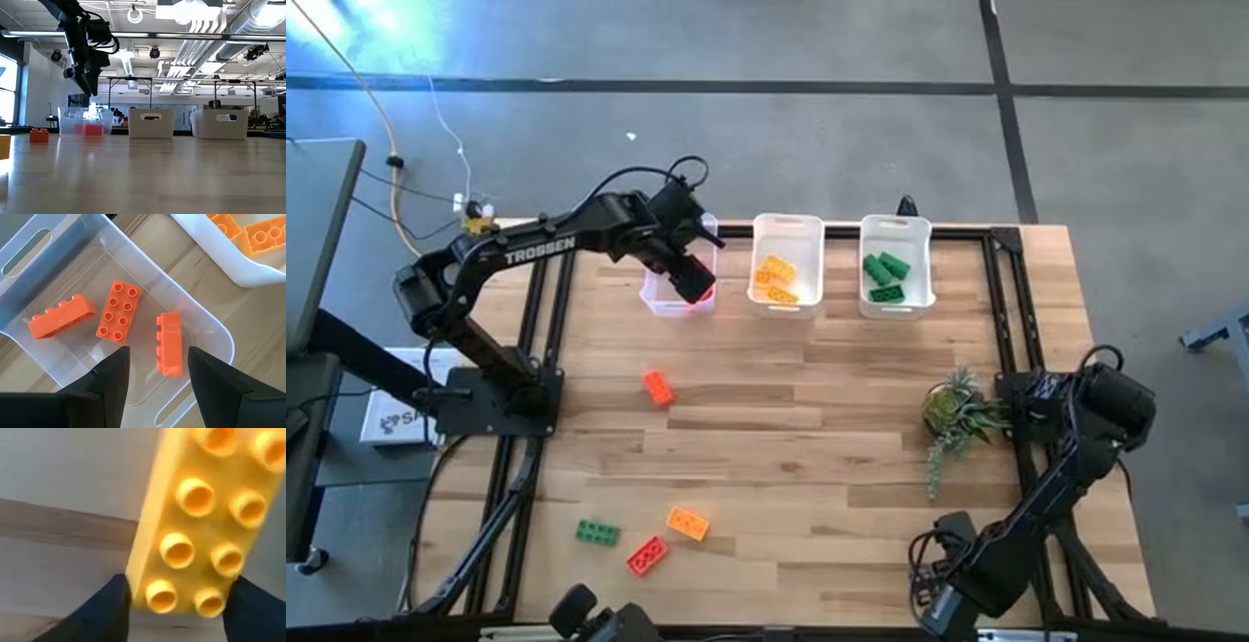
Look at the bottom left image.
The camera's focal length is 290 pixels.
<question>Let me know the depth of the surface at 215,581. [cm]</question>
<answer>Somewhere near 8.9 centimeters.</answer>
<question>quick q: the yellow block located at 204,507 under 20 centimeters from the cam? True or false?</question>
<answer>True.</answer>
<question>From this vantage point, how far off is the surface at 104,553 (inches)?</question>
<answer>It's roughly 3.6 inches from the lens.</answer>
